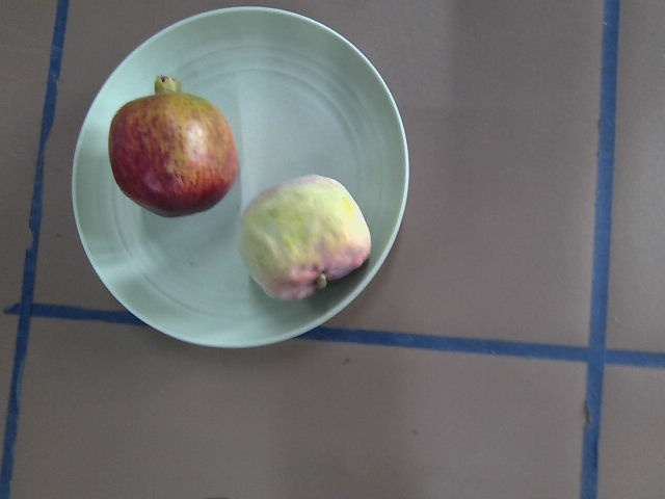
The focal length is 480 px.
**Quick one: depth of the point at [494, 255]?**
Around 12.6 inches

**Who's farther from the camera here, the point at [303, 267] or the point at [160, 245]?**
The point at [160, 245]

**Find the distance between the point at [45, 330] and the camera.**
Around 14.0 inches

